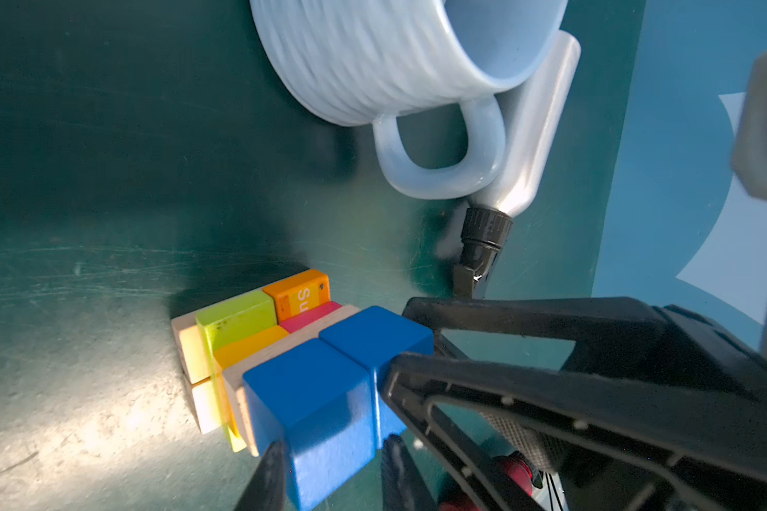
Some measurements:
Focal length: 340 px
pointing at the white mug at pixel (374, 55): required horizontal and vertical move
No need to be exact. Use a full sentence.
To face the white mug at pixel (374, 55) head-on, the hand should translate 1 cm to the right and 9 cm up.
Distance the end effector must still advance to draw level with the white mug at pixel (374, 55)? No need to be exact. Use a full sentence.
Only counting the approach direction, the white mug at pixel (374, 55) is forward of the fingertip plane by 6 cm.
